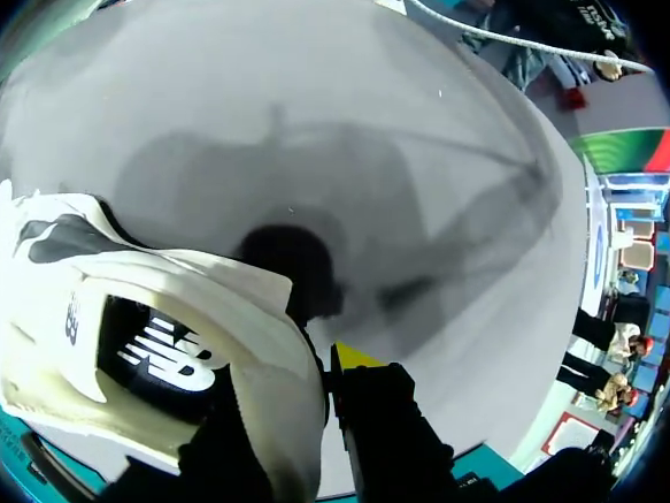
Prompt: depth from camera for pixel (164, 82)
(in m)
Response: 0.121 m from the camera.

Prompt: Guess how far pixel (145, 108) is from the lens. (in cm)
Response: Roughly 11.9 cm.

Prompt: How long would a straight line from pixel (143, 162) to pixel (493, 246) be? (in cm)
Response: About 32.9 cm apart.

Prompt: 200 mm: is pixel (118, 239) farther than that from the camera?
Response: No

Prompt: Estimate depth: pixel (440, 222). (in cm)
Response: About 19.8 cm from the camera.

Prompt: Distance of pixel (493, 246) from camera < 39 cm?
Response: Yes

